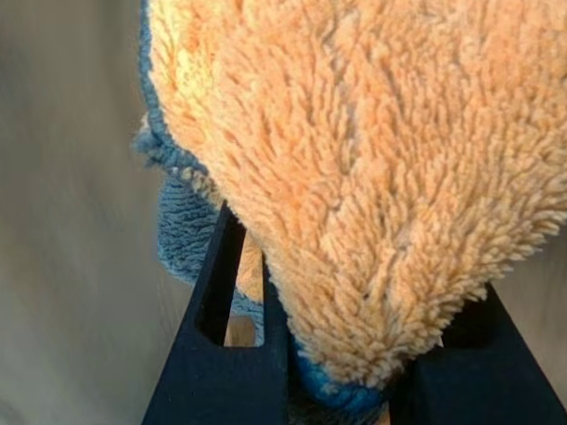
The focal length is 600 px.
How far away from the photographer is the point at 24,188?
0.34 meters

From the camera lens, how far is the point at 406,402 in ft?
0.28

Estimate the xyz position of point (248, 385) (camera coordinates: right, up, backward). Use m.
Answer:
(-0.005, -0.022, -0.078)

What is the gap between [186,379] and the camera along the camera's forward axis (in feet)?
0.26

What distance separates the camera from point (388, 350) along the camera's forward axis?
0.08 meters

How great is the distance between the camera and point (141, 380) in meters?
0.48

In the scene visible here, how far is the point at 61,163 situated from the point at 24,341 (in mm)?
355

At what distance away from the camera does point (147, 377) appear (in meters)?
0.47

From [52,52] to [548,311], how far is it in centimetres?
21.0

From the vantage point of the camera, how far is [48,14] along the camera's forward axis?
8.72 inches

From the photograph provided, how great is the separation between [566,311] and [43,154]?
0.25 metres

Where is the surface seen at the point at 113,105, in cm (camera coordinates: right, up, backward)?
(-7.1, 4.5, -24.5)

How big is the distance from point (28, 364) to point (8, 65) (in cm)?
48.5

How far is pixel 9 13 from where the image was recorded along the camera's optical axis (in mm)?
232

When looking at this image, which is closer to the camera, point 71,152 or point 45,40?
point 45,40

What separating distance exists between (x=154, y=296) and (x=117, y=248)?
4.1 centimetres

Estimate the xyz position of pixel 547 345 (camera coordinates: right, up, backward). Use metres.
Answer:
(0.093, -0.047, -0.212)

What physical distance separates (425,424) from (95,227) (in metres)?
0.28

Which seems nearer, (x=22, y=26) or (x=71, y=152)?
(x=22, y=26)

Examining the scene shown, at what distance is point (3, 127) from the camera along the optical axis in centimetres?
30.0
